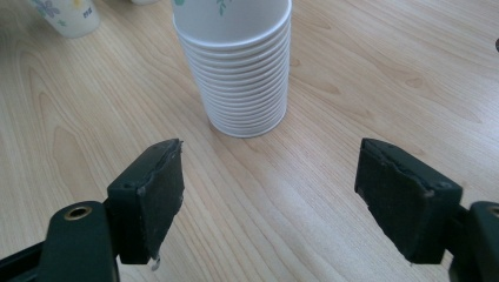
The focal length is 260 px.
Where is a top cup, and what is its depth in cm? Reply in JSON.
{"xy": [219, 24], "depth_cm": 12.9}
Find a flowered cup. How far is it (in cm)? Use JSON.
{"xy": [72, 14], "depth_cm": 29.1}
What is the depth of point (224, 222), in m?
0.18
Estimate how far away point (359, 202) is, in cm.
18.1
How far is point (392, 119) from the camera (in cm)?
21.4
